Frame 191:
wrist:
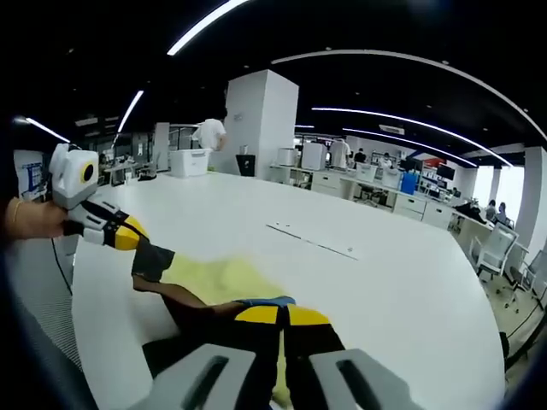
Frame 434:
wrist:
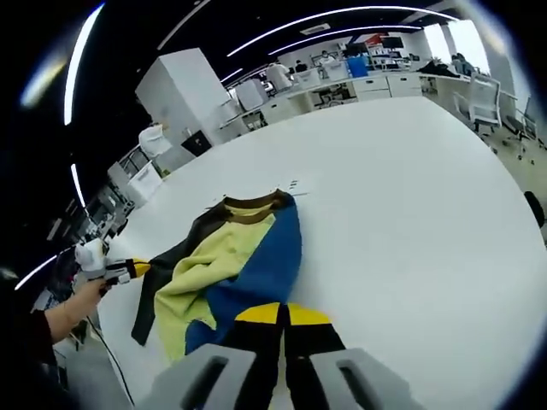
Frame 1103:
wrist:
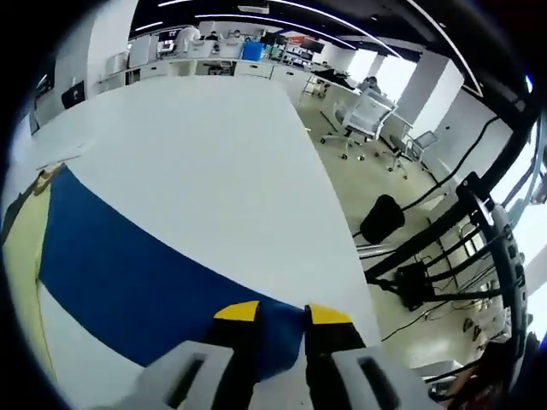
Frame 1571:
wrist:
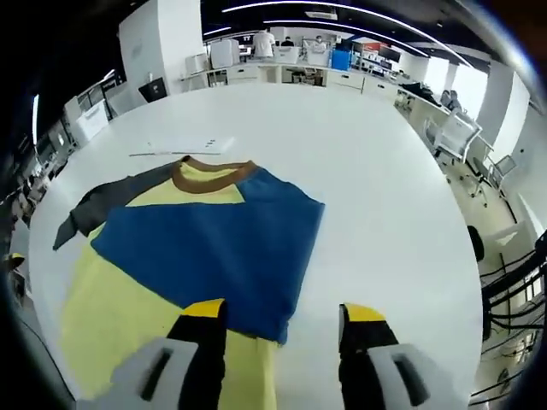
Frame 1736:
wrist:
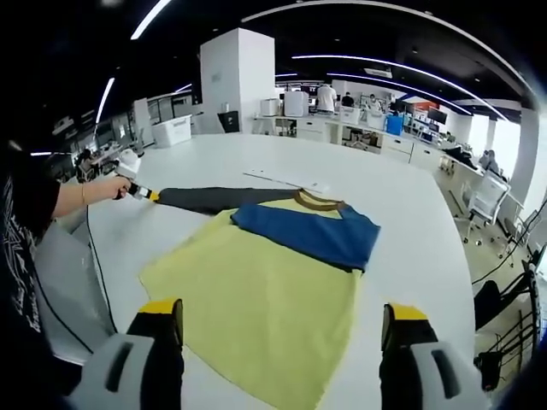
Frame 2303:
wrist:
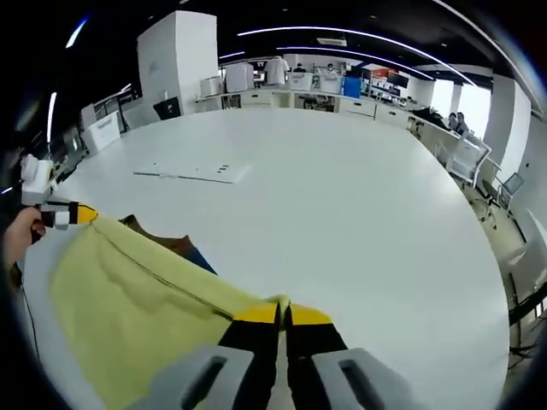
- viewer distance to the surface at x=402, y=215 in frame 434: 203 mm.
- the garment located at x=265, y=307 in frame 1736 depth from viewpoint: 234 mm.
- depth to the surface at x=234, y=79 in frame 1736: 2071 mm.
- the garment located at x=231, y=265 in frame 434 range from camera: 244 mm.
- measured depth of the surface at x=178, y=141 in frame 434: 2466 mm.
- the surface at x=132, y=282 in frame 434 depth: 396 mm.
